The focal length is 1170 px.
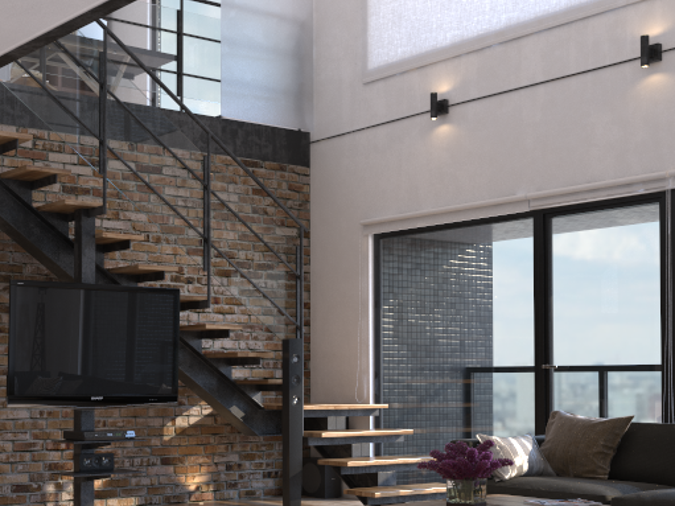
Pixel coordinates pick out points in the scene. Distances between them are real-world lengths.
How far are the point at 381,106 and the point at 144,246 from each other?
6.92 feet

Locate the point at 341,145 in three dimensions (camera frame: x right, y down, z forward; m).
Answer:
(0.02, -0.84, 9.42)

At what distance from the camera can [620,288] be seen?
24.5ft

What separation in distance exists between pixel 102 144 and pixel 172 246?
5.20ft

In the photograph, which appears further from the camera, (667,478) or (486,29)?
(486,29)

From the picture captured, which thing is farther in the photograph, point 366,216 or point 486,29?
point 366,216

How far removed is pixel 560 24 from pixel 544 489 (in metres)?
3.21

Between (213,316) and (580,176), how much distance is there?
294cm

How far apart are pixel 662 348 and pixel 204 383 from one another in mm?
3088

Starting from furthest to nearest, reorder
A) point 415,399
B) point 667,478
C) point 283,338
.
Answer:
point 415,399 → point 283,338 → point 667,478

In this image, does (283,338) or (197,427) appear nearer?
(283,338)

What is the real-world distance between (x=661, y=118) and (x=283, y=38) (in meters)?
3.40

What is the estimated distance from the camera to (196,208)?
7.72m

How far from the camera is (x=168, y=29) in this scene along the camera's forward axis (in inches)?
353

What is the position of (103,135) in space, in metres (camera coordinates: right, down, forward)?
(-1.45, -0.73, 7.25)

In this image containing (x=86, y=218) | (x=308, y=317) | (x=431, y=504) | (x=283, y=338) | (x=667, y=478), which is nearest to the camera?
(x=431, y=504)

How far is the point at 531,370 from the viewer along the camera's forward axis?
7912 millimetres

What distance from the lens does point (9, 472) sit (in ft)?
25.2

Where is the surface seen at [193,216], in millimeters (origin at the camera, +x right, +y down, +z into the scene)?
(-948, -244, 7700)

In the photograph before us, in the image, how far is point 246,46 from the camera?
9.27 meters

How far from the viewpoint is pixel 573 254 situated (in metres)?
7.75

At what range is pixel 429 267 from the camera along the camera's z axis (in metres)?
8.68

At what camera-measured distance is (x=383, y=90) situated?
9.09 meters
